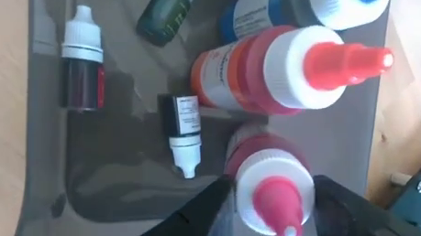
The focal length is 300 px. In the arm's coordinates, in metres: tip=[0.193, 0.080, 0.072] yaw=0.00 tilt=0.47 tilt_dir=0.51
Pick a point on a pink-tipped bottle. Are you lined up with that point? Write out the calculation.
Pink-tipped bottle: at (267, 191)
Spot straight below the gripper: (273, 190)
Gap right in the image ≈ -0.010 m
Gap up in the image ≈ 0.005 m
Image right, in the arm's axes = (cos(yaw), sin(yaw)) = (cos(0.00), sin(0.00)) = (1.000, 0.000)
Image up, in the arm's axes = (-sin(yaw), cos(yaw)) = (0.000, 1.000)
Move = gap right · image right + gap up · image up = -0.010 · (1.000, 0.000) + 0.005 · (0.000, 1.000) = (-0.010, 0.005) m
Target = tip + move = (0.193, 0.080) + (-0.010, 0.005) = (0.183, 0.085) m
Distance to move = √((-0.010)² + 0.005²) = 0.011 m
Lined up (within 0.02 m)? 0.011 < 0.02, so yes
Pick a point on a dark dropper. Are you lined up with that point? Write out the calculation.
Dark dropper: at (185, 136)
Spot straight below the gripper: (273, 190)
Gap right in the image ≈ -0.017 m
Gap up in the image ≈ 0.013 m
Image right, in the arm's axes = (cos(yaw), sin(yaw)) = (cos(0.00), sin(0.00)) = (1.000, 0.000)
Image up, in the arm's axes = (-sin(yaw), cos(yaw)) = (0.000, 1.000)
Move = gap right · image right + gap up · image up = -0.017 · (1.000, 0.000) + 0.013 · (0.000, 1.000) = (-0.017, 0.013) m
Target = tip + move = (0.193, 0.080) + (-0.017, 0.013) = (0.176, 0.093) m
Distance to move = √((-0.017)² + 0.013²) = 0.021 m
Lined up (within 0.02 m)? 0.021 ≥ 0.02, so no
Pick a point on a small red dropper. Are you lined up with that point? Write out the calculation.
Small red dropper: at (83, 63)
Spot straight below the gripper: (273, 190)
Gap right in the image ≈ -0.063 m
Gap up in the image ≈ 0.049 m
Image right, in the arm's axes = (cos(yaw), sin(yaw)) = (cos(0.00), sin(0.00)) = (1.000, 0.000)
Image up, in the arm's axes = (-sin(yaw), cos(yaw)) = (0.000, 1.000)
Move = gap right · image right + gap up · image up = -0.063 · (1.000, 0.000) + 0.049 · (0.000, 1.000) = (-0.063, 0.049) m
Target = tip + move = (0.193, 0.080) + (-0.063, 0.049) = (0.130, 0.129) m
Distance to move = √((-0.063)² + 0.049²) = 0.080 m
Lined up (within 0.02 m)? 0.080 ≥ 0.02, so no
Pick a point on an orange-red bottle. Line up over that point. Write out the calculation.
Orange-red bottle: at (272, 68)
Spot straight below the gripper: (273, 190)
Gap right in the image ≈ -0.004 m
Gap up in the image ≈ 0.043 m
Image right, in the arm's axes = (cos(yaw), sin(yaw)) = (cos(0.00), sin(0.00)) = (1.000, 0.000)
Image up, in the arm's axes = (-sin(yaw), cos(yaw)) = (0.000, 1.000)
Move = gap right · image right + gap up · image up = -0.004 · (1.000, 0.000) + 0.043 · (0.000, 1.000) = (-0.004, 0.043) m
Target = tip + move = (0.193, 0.080) + (-0.004, 0.043) = (0.189, 0.123) m
Distance to move = √((-0.004)² + 0.043²) = 0.043 m
Lined up before moving (within 0.02 m)? 0.043 ≥ 0.02, so no
